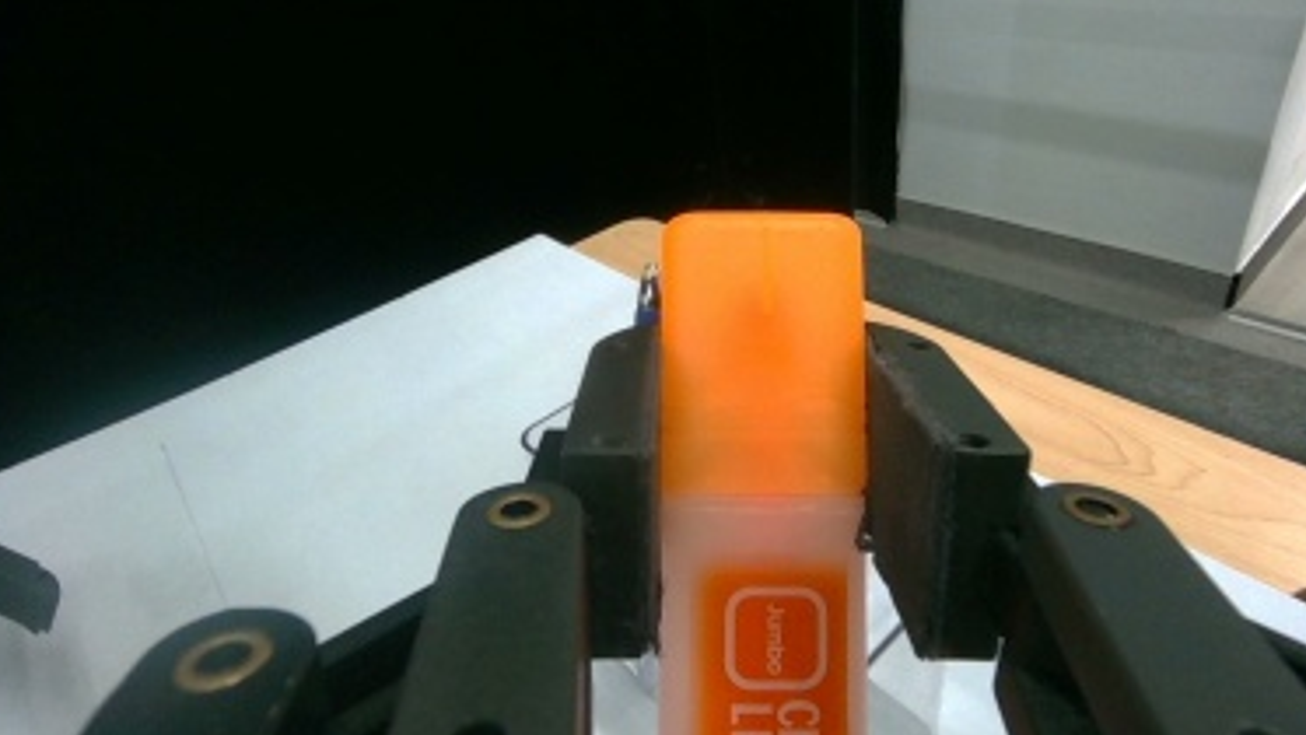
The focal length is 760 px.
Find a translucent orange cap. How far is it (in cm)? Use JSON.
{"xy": [761, 267], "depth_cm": 9.4}
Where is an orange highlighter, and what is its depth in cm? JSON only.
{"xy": [761, 463], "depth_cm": 9.1}
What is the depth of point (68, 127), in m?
0.712
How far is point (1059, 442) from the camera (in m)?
0.381
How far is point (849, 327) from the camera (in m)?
0.094
